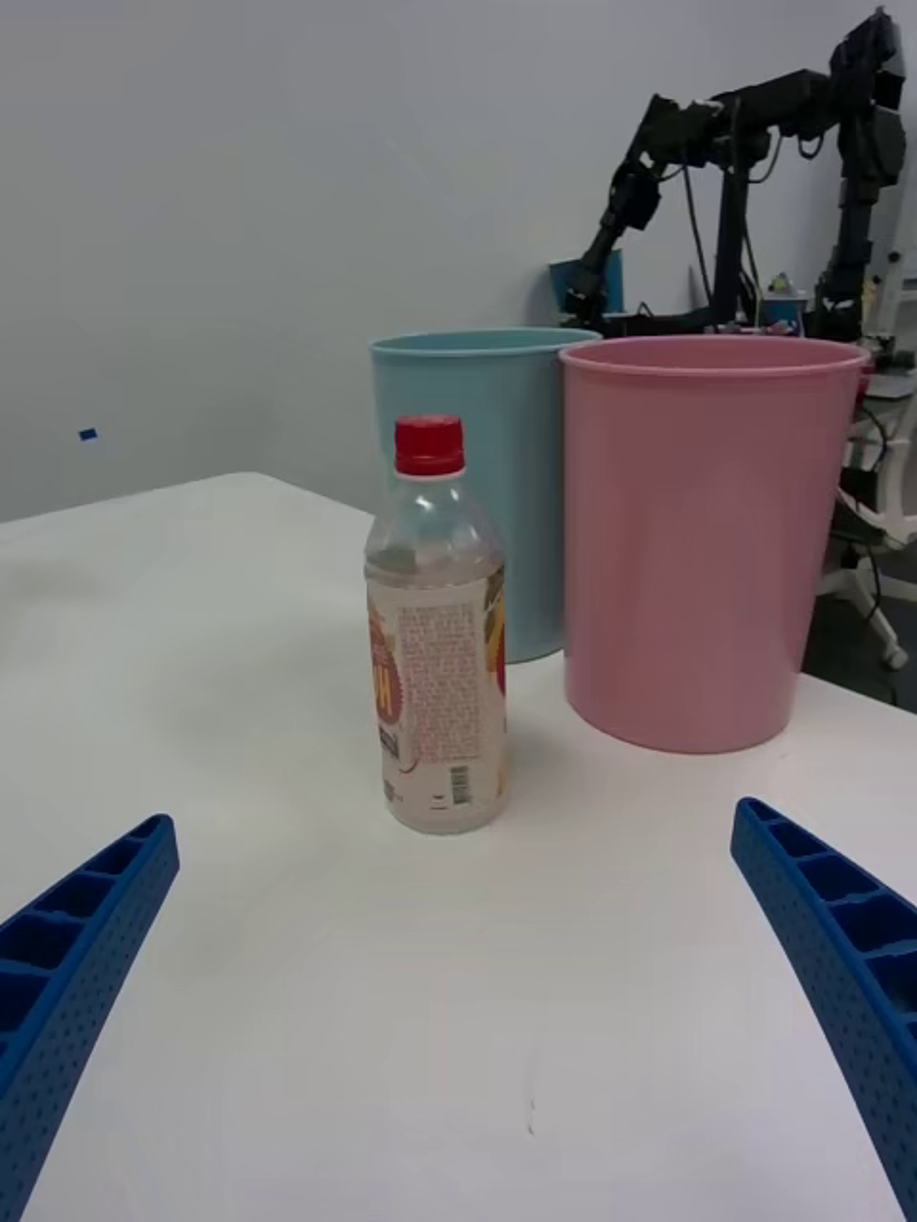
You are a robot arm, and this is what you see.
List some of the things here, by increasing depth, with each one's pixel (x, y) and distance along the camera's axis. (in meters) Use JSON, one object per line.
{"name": "plastic bottle", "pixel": [434, 564], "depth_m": 0.331}
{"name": "pink bin", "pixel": [702, 474], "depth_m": 0.372}
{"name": "light blue bin", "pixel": [505, 384], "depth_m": 0.462}

